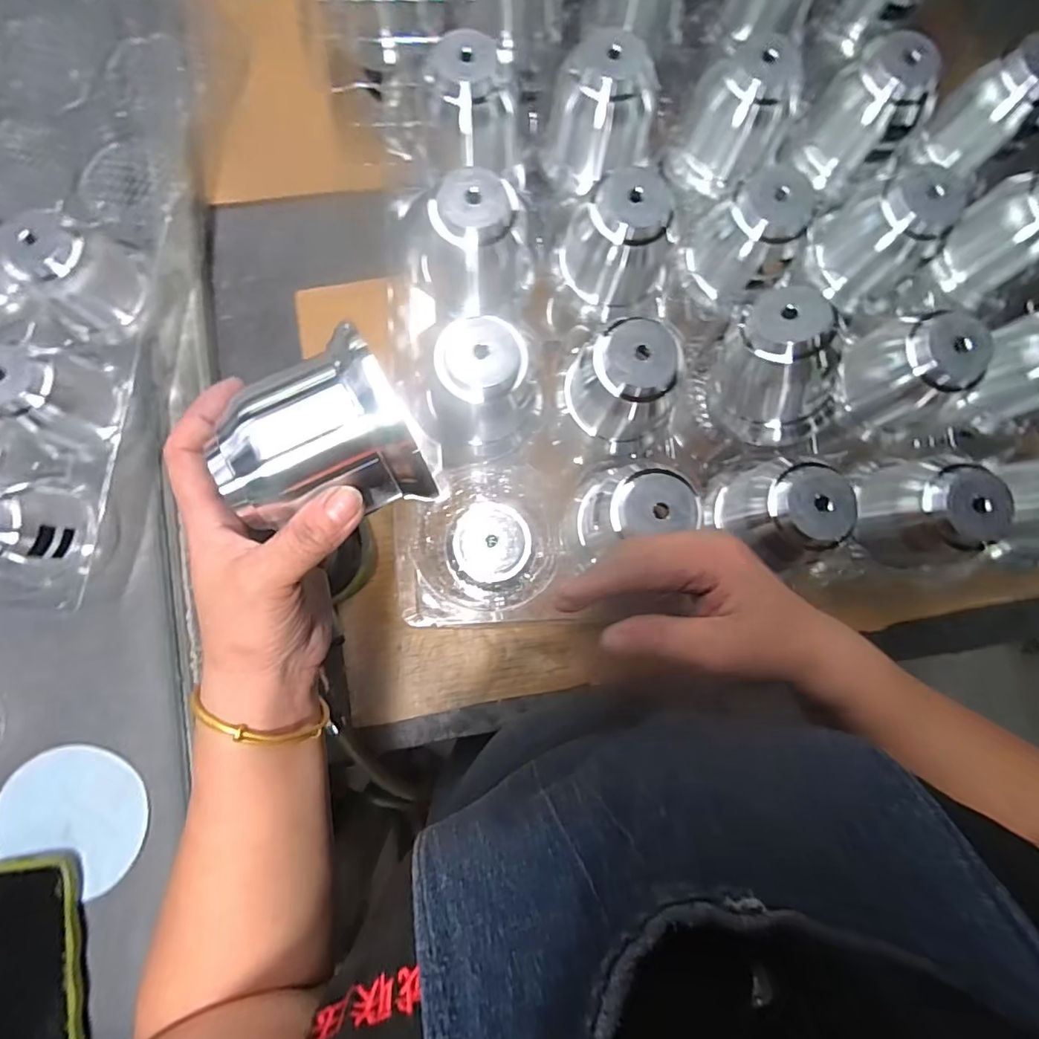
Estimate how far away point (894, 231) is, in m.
0.380
